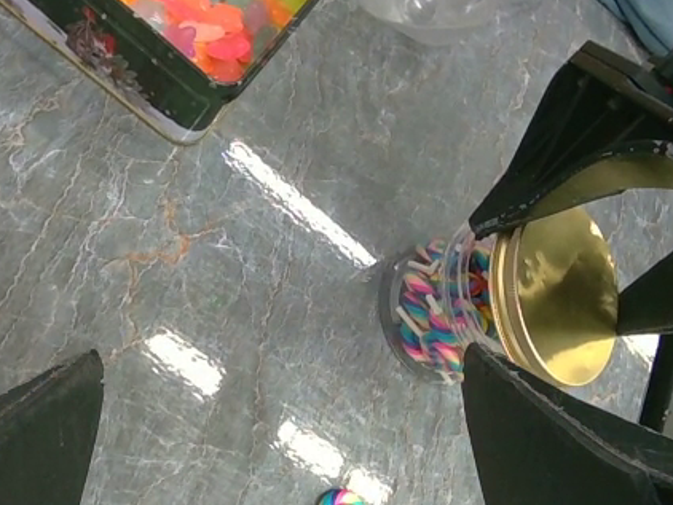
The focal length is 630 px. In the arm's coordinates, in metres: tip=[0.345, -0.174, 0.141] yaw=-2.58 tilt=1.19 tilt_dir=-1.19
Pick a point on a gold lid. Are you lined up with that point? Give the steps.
Gold lid: at (554, 285)
Going straight down, the gripper lands at: (161, 410)
Error right in the image ≈ 0.146 m
Error up in the image ≈ 0.049 m
Image right, in the arm's axes = (cos(yaw), sin(yaw)) = (cos(-2.58), sin(-2.58)) = (-0.846, -0.533)
Image up, in the arm's axes = (-sin(yaw), cos(yaw)) = (0.533, -0.846)
Move = error right × image right + error up × image up = 0.146 × (-0.846, -0.533) + 0.049 × (0.533, -0.846) = (-0.097, -0.119) m
Goal = tip + move = (0.345, -0.174) + (-0.097, -0.119) = (0.248, -0.293) m
Length of the move = √((-0.097)² + (-0.119)²) = 0.154 m
Lined up (within 0.02 m)? 0.154 ≥ 0.02, so no
